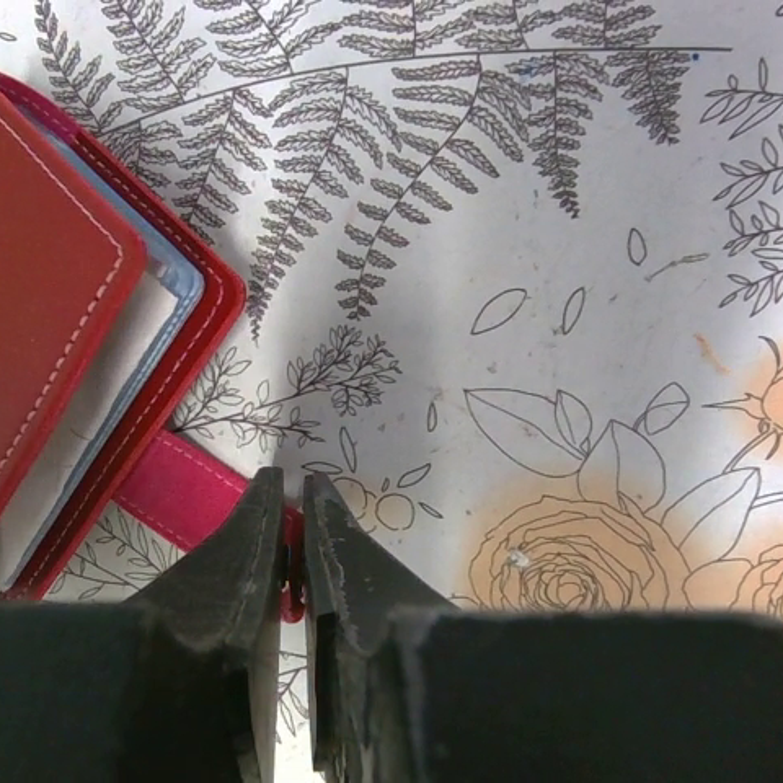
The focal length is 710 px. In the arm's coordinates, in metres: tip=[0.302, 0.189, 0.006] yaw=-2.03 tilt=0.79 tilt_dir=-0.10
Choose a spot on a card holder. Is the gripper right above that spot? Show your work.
Card holder: at (20, 268)
Going straight down, the gripper lands at: (303, 479)
Gap right in the image ~ -0.045 m
Gap up in the image ~ 0.045 m
Image right, in the arm's axes = (cos(yaw), sin(yaw)) = (cos(-2.03), sin(-2.03)) = (-0.443, -0.896)
Image up, in the arm's axes = (-sin(yaw), cos(yaw)) = (0.896, -0.443)
Move = gap right * image right + gap up * image up = -0.045 * (-0.443, -0.896) + 0.045 * (0.896, -0.443) = (0.060, 0.020) m
Goal = tip + move = (0.302, 0.189) + (0.060, 0.020) = (0.362, 0.209) m
Distance to move = sqrt(0.060**2 + 0.020**2) = 0.063 m
Lined up (within 0.02 m)? 0.063 >= 0.02, so no
